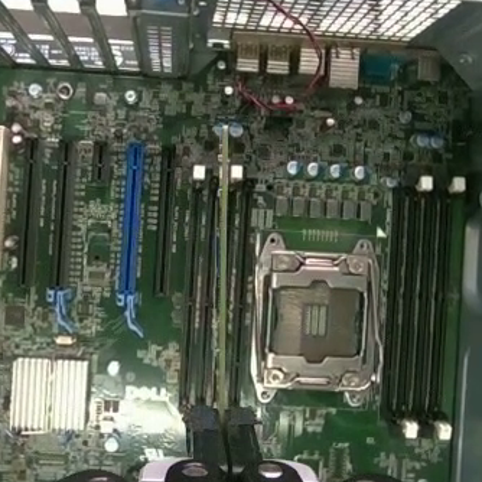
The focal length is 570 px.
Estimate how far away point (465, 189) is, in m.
0.354
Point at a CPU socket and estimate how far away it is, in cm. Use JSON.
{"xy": [316, 299], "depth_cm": 34.6}
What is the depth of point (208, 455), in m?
0.111
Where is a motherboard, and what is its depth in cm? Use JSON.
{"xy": [266, 253], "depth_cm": 34.7}
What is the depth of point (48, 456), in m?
0.341
